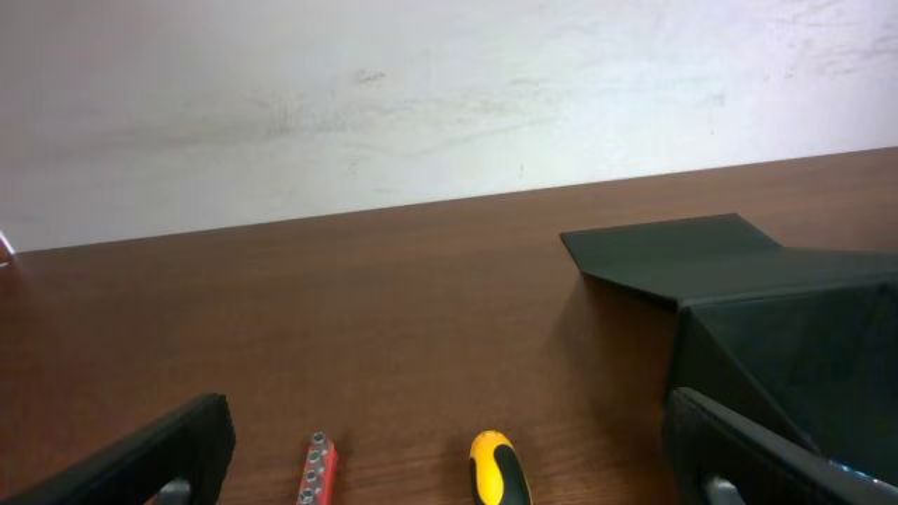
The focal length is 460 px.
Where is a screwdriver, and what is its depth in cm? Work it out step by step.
Pixel: (503, 463)
Opposite edges: (470, 472), (520, 466)
Apparent size = √((520 − 470)² + (472 − 466)²) = 50 px
Actual size ≈ 2.7 cm
Depth = focal length × actual size / apparent size = 460 × 2.7 / 50 = 24.8 cm
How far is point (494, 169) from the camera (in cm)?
62.9
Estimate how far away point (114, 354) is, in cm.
40.7
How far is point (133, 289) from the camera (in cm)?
50.5
